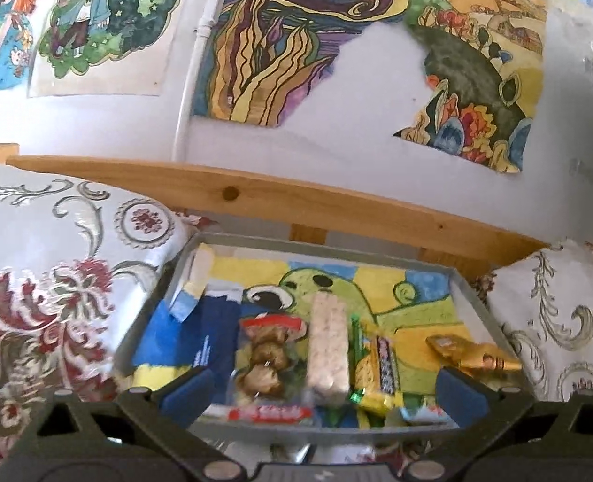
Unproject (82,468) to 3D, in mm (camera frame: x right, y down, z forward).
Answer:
(-45, 44, 50)

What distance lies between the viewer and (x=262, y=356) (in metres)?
0.280

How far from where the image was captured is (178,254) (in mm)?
367

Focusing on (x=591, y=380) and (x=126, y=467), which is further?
(x=591, y=380)

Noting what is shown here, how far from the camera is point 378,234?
1.498 feet

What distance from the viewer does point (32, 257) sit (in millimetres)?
246

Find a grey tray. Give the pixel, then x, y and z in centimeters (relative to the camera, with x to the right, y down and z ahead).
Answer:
(476,301), at (22.7, 7.2, 39.4)

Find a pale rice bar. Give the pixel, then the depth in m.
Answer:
(328, 348), 0.287 m

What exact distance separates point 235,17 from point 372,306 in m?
0.439

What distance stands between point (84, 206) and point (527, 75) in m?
0.664

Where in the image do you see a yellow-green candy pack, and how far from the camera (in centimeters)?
(381,371), 28.1 centimeters

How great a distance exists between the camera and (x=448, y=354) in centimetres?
32.1

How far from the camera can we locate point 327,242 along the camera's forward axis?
1.503 feet

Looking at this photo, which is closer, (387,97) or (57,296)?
(57,296)

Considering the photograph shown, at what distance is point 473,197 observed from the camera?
51.6 cm

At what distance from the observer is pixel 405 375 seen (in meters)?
0.308

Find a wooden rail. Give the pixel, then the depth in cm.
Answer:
(322, 202), 44.1 cm

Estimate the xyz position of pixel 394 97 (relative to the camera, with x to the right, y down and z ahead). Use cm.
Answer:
(13.9, -21.4, 46.9)

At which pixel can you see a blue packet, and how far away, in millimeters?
(210, 334), 300 millimeters

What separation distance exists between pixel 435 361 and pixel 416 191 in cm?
27.5

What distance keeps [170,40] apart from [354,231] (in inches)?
15.24

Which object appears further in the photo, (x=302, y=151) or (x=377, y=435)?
(x=302, y=151)

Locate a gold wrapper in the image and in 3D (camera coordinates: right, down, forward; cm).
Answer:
(468,355), at (16.2, 10.5, 28.6)
